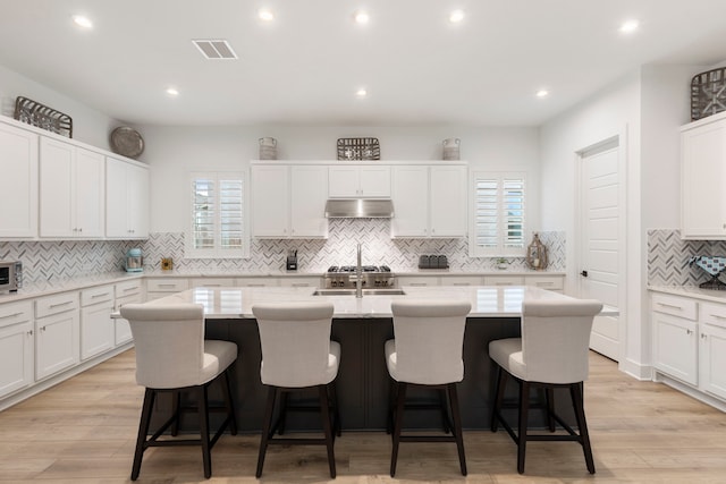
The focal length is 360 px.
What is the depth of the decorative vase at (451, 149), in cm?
521.9
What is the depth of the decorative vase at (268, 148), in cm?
515.2
